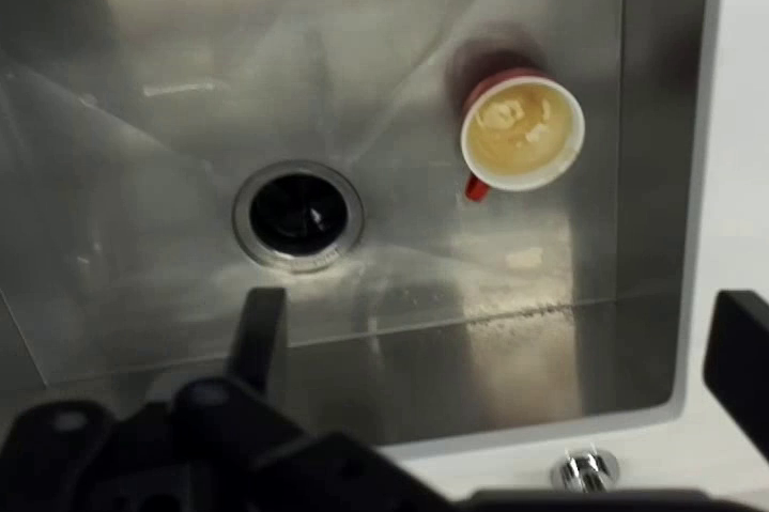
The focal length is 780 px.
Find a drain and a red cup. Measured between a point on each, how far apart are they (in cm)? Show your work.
Drain: at (297, 216), depth ≈ 70.4 cm
Red cup: at (523, 129), depth ≈ 62.2 cm
Offset across the image ≈ 19.6 cm
Depth offset = 70.4 − 62.2 = 8.2 cm
Straight-line distance = √(offset across the image² + depth offset²) = √(19.6² + 8.2²) = 21.2 cm
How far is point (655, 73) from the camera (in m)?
0.601
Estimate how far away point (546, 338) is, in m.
0.740
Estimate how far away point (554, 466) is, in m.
0.638
